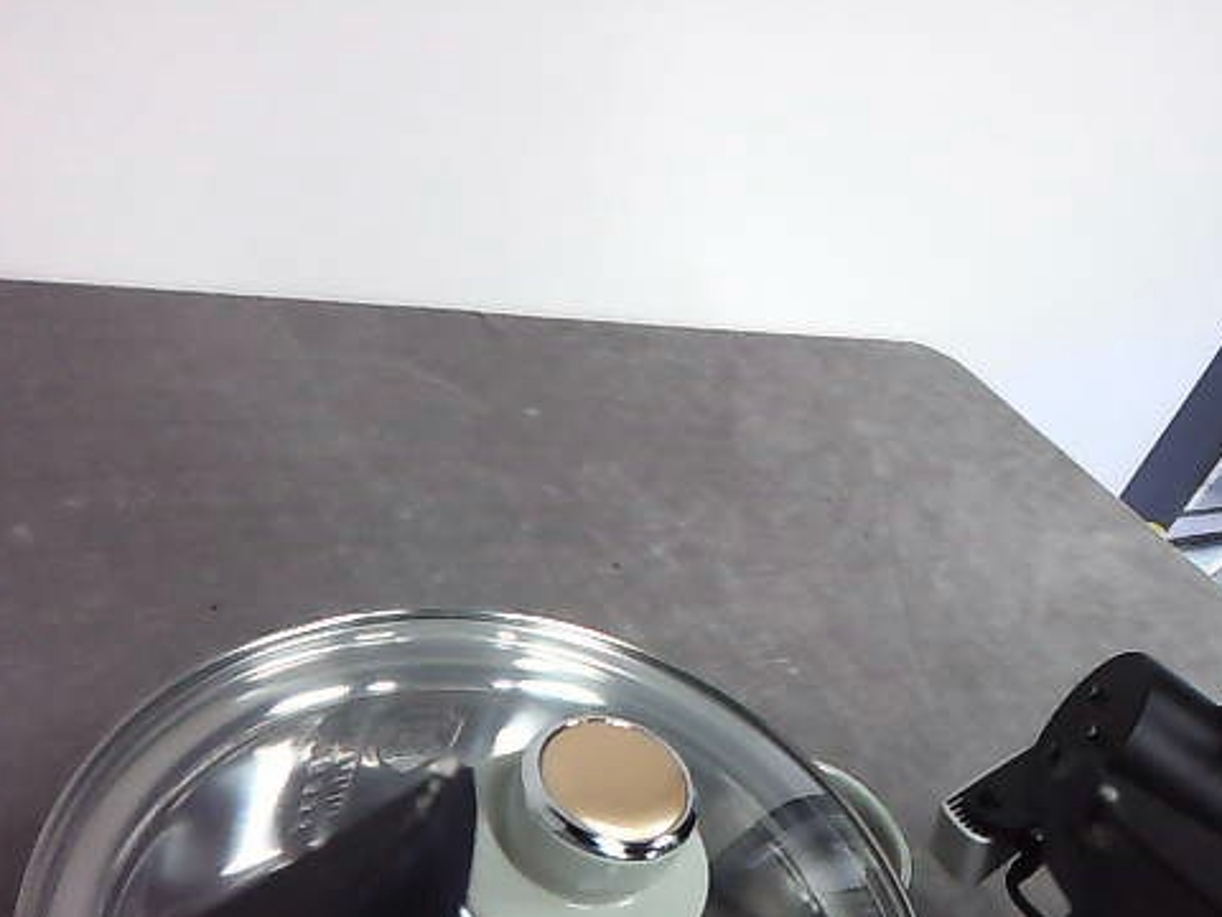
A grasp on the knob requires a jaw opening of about 4.1 centimeters.
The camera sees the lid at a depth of 31.7 centimeters.
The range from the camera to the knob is 28.0 centimeters.
